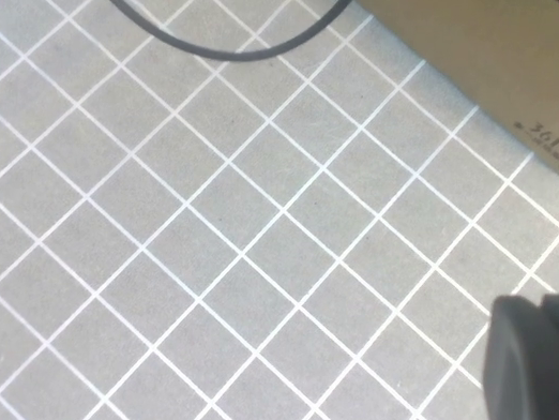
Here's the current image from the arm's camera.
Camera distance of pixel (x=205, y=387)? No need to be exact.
Approx. 381 mm
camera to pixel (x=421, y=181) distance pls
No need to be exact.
Approx. 422 mm
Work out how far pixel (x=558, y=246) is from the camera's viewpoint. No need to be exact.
Approx. 418 mm
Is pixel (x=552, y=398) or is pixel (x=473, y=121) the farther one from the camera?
Pixel (x=473, y=121)
